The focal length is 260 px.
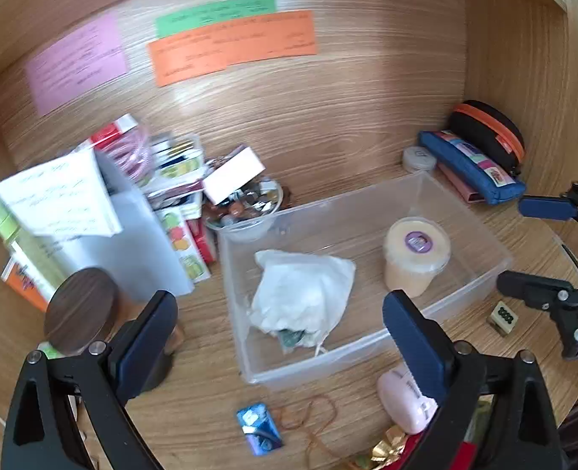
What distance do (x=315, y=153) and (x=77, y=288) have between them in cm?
35.7

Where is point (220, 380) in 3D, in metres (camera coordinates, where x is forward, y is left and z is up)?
(0.222, 0.066, -0.143)

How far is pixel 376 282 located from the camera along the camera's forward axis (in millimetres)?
283

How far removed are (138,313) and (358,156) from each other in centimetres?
38.5

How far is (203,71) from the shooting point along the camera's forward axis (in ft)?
0.847

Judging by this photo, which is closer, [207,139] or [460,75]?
[207,139]

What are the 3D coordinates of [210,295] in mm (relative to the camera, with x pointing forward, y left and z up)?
(297, 93, -73)

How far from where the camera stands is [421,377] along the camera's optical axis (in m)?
0.070

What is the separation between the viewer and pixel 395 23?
0.269m

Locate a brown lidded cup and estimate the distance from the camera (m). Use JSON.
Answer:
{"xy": [82, 315], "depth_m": 0.149}

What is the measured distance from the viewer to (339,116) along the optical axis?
356 mm

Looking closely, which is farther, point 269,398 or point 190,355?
point 190,355

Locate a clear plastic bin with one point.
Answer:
[323,366]

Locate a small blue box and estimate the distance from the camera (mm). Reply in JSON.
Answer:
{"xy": [260, 423], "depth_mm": 182}

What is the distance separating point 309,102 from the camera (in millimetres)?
329

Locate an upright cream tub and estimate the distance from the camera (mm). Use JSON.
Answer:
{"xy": [417, 256], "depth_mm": 220}

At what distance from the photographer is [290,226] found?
0.288m

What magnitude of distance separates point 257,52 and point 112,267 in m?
0.312

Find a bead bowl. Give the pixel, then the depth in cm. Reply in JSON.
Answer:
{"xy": [247, 209], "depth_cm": 30.8}

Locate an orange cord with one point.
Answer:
[310, 432]

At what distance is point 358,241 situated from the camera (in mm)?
326

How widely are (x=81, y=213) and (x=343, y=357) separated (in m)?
0.230

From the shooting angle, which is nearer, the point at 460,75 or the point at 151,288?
the point at 151,288
